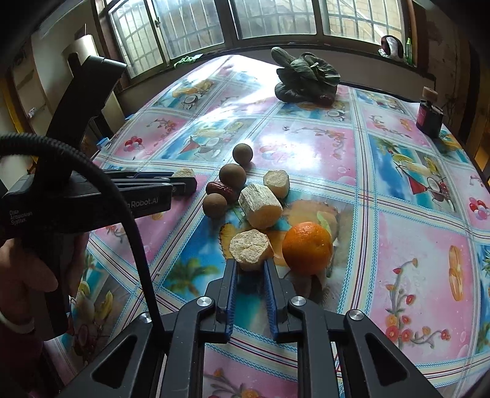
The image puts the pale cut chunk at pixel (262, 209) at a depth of 13.5 cm.
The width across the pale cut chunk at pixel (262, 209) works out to 2.6 cm.
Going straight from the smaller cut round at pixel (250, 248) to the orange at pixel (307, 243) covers 3.7 cm.
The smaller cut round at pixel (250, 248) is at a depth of 12.4 cm.
